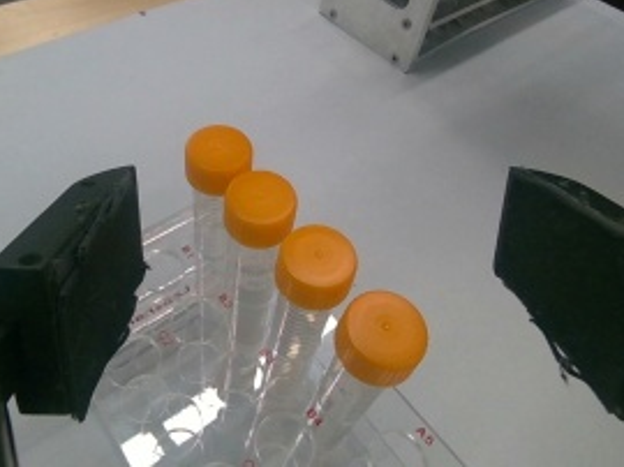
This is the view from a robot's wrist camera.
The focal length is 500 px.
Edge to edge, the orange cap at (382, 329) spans 2.0 cm.
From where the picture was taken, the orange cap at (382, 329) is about 11.8 cm away.
